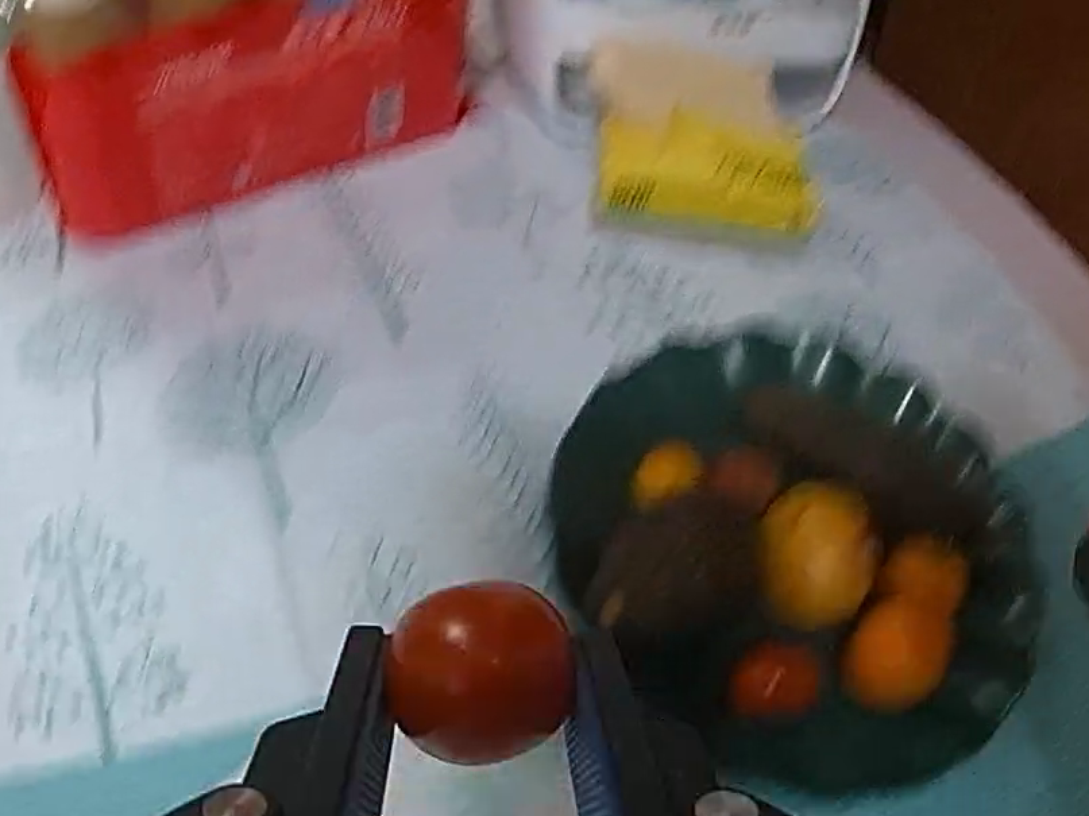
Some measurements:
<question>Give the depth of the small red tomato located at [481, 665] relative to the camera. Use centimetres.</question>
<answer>About 10.3 cm.</answer>
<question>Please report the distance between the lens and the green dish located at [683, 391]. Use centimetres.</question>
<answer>That's 39.0 cm.</answer>
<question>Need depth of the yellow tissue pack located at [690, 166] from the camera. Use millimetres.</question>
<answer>Close to 443 mm.</answer>
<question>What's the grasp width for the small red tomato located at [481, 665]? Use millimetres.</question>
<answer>The small red tomato located at [481, 665]: about 26 mm.</answer>
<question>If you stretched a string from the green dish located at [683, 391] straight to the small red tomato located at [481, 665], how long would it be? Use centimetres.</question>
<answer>The distance is about 31.0 cm.</answer>
